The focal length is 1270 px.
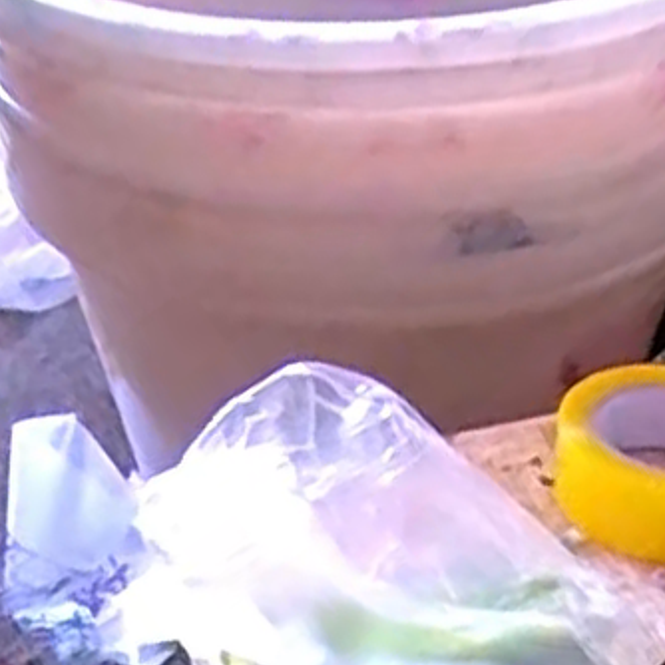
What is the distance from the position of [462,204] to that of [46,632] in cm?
54.3

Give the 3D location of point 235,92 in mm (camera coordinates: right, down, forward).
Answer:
(-69, -171, 904)

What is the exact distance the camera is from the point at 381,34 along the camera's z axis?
86.8 centimetres

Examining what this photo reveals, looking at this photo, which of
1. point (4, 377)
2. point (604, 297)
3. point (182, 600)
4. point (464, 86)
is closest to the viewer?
point (182, 600)

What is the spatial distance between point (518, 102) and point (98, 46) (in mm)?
302

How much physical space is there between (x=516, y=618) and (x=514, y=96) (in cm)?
41.8

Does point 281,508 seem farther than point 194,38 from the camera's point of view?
No

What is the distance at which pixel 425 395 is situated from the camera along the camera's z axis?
1.073 meters

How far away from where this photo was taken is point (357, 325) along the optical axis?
1.000 metres

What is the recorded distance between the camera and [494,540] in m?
0.627

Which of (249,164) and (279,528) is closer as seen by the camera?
(279,528)

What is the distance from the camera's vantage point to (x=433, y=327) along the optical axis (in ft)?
3.347

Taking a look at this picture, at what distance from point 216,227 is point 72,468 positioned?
0.571 meters

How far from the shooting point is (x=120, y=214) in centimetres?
109.3

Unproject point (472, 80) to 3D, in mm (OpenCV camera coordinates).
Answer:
(97, -174, 881)

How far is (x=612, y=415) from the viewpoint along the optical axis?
2.494 ft

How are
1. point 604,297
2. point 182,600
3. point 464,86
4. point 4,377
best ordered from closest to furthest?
1. point 182,600
2. point 464,86
3. point 604,297
4. point 4,377

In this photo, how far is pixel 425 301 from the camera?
100.9 centimetres

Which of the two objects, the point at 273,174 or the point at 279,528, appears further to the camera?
the point at 273,174

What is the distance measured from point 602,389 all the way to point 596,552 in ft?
0.333

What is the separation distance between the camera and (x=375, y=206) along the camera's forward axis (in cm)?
95.7

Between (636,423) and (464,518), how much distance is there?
7.08 inches

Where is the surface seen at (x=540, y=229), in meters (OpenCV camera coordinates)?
(0.158, -0.078, 0.970)
